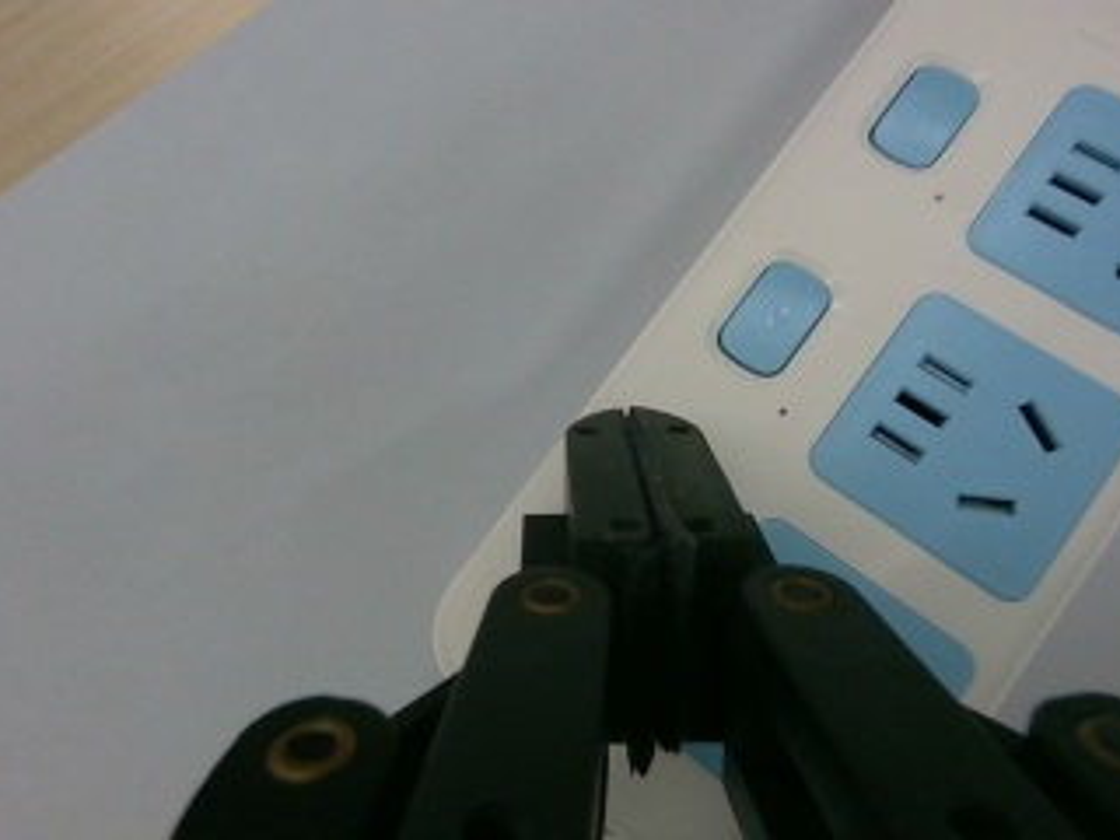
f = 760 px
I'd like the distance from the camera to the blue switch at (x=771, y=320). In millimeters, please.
117mm
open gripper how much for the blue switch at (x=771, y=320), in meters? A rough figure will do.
0.01m
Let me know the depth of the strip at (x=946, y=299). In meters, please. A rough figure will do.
0.11m
